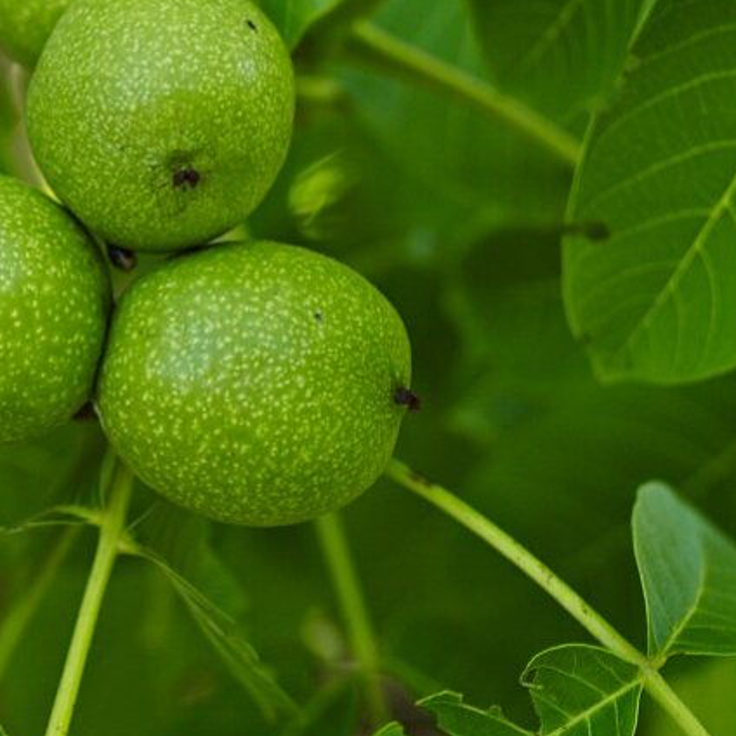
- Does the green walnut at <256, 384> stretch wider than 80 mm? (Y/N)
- N
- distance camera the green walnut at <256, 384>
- 39.7 cm, roughly.
